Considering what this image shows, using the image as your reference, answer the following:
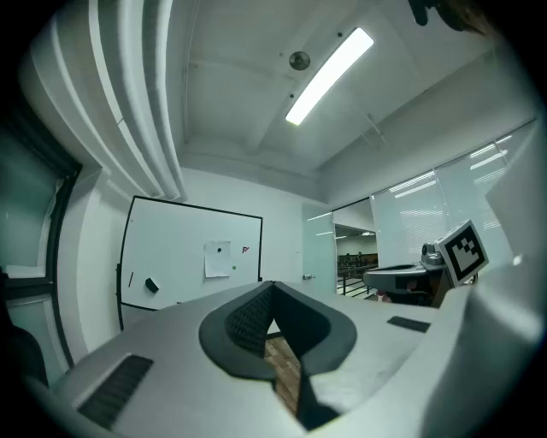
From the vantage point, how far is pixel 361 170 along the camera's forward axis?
7.233ft

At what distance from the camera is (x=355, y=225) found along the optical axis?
2.589 metres

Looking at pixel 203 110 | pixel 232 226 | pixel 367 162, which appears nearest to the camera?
pixel 232 226

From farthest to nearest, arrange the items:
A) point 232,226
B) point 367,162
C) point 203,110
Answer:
1. point 367,162
2. point 203,110
3. point 232,226

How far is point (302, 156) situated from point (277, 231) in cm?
188.9

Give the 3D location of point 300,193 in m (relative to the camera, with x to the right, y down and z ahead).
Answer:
(0.576, -0.560, 2.729)

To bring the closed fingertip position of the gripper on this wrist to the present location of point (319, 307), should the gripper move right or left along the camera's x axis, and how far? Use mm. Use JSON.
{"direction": "right", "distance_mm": 18}

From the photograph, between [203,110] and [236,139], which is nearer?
[203,110]

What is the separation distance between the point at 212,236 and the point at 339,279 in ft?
9.371

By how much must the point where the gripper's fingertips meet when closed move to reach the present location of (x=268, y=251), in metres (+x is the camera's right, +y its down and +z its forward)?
(-0.086, 0.436, 1.854)

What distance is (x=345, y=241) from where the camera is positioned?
2.879 metres

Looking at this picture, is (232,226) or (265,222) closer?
(232,226)

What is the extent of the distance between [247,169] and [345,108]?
6.568ft

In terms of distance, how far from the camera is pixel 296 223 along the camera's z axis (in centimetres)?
235.2

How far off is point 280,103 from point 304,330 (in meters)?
2.177

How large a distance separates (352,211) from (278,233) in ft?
5.861

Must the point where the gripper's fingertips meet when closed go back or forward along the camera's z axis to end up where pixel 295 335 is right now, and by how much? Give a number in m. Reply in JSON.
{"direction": "back", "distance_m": 0.038}

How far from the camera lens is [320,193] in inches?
120.92

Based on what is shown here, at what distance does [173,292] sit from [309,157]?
330.5cm

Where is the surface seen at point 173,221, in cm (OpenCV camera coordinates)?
(-81.5, 1.3, 89.0)

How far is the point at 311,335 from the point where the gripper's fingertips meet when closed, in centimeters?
5.4

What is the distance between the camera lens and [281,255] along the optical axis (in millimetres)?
2050

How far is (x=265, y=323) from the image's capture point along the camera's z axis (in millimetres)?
87

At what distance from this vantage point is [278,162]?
8.731ft

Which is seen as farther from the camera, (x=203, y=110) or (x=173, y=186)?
(x=203, y=110)

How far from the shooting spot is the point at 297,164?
2.928 meters

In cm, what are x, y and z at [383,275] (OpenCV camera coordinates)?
(16.0, 8.1, 14.6)
